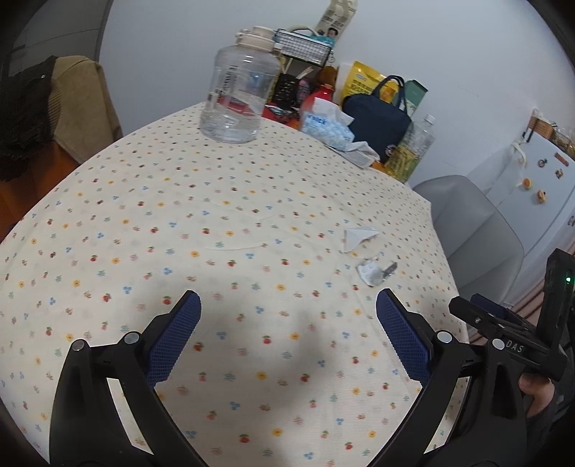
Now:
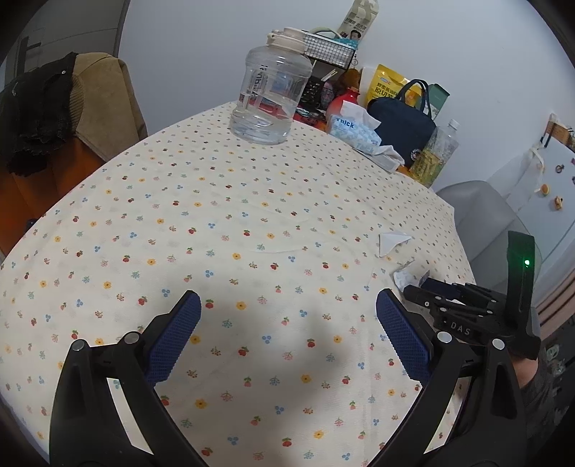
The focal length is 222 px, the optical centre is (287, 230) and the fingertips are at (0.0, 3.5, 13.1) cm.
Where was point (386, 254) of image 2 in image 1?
[351, 249]
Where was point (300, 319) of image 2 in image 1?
[257, 315]
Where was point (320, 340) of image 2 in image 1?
[284, 338]
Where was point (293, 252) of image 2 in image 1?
[251, 249]
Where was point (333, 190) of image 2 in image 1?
[299, 186]
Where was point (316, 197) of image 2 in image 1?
[281, 194]
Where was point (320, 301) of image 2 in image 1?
[278, 298]
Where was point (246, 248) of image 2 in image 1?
[205, 245]
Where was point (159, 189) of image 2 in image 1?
[126, 191]
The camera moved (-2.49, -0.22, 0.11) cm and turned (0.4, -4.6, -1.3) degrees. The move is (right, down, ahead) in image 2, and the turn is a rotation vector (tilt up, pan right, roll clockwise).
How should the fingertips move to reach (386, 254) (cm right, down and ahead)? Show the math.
Same point in image 1: (351, 249)
Lens distortion: too large to triangulate
Estimated depth ≈ 27.1 cm
Right of the camera ≈ 13.0 cm
Down from the camera ≈ 3.2 cm
Offset = (right, down, depth) - fingertips = (13.0, 3.2, 27.1) - (0.0, 3.5, 13.1) = (13.0, -0.3, 14.0) cm
Between the fingers? no
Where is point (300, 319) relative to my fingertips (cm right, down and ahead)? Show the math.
Same point in image 1: (257, 315)
Lens distortion: too large to triangulate
Estimated depth ≈ 17.9 cm
Right of the camera ≈ 1.1 cm
Down from the camera ≈ 7.7 cm
Offset = (right, down, depth) - fingertips = (1.1, 7.7, 17.9) - (0.0, 3.5, 13.1) = (1.1, 4.2, 4.8) cm
Between the fingers? no
